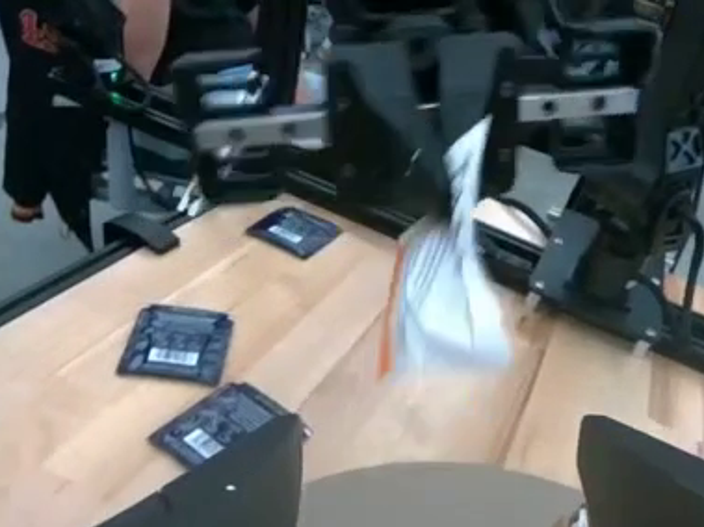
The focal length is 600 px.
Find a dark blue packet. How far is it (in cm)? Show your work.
Pixel: (179, 342)
Edge pixels: (131, 337), (227, 350)
Span in pixels = √((227 − 131)² + (350 − 337)²) = 97 px
True span ≈ 6.4 cm
Depth = focal length × true span ÷ span in pixels = 600 × 6.4 ÷ 97 = 39.6 cm
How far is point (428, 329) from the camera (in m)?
0.164
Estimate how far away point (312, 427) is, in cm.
39.2
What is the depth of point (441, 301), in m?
0.164
